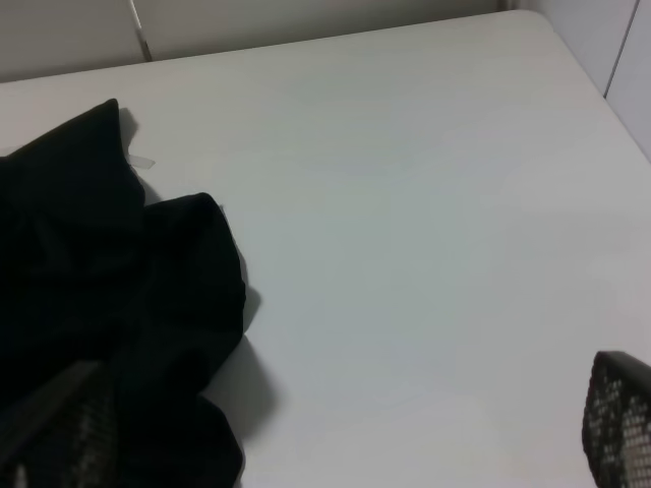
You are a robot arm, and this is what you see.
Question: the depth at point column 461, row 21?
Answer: 68.5 cm

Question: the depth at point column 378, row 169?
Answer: 54.1 cm

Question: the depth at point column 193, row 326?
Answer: 41.9 cm

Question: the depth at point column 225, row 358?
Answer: 40.6 cm

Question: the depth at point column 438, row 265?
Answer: 46.8 cm

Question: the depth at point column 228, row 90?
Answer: 62.9 cm

